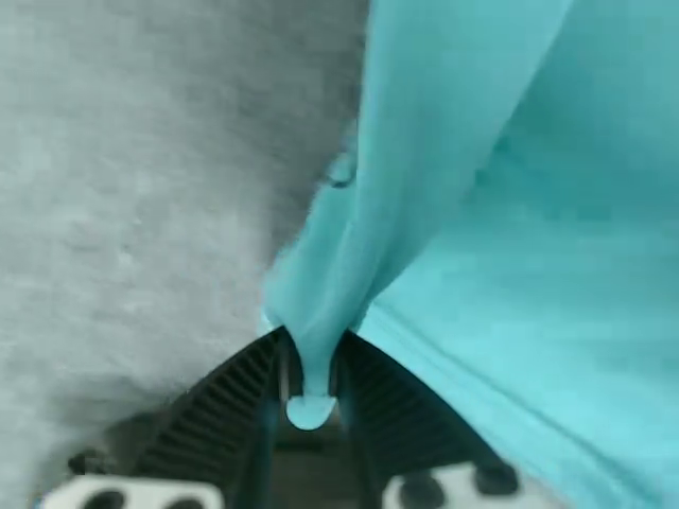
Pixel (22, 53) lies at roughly 18.5 cm from the camera.
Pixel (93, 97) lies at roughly 18.4 cm from the camera.
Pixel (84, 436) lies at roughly 23.5 cm from the camera.
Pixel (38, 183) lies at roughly 19.9 cm from the camera.
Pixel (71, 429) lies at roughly 23.5 cm from the camera.
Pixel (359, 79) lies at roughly 16.3 cm from the camera.
